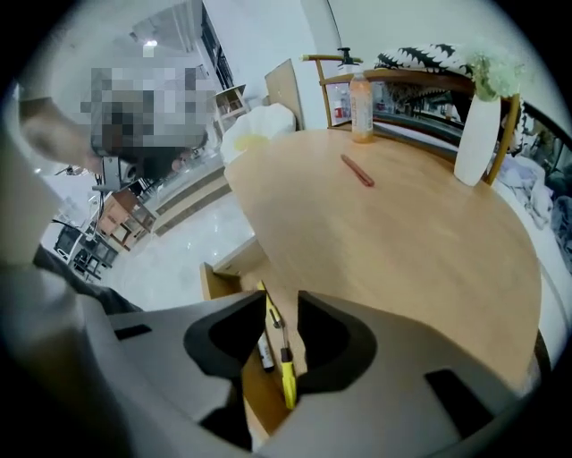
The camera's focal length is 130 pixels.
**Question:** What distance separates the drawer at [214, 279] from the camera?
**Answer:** About 24.7 centimetres

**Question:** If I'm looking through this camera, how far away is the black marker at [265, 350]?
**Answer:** About 18.4 centimetres

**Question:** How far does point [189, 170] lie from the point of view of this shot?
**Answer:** About 177.7 centimetres

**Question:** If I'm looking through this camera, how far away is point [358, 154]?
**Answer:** About 30.5 centimetres

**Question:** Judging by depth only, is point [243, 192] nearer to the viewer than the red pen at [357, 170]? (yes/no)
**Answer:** No

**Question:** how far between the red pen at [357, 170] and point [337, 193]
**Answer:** About 8.4 centimetres

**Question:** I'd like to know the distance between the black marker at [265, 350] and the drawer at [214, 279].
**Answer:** About 16.4 centimetres

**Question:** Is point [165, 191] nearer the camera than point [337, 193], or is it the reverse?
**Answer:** Point [337, 193]

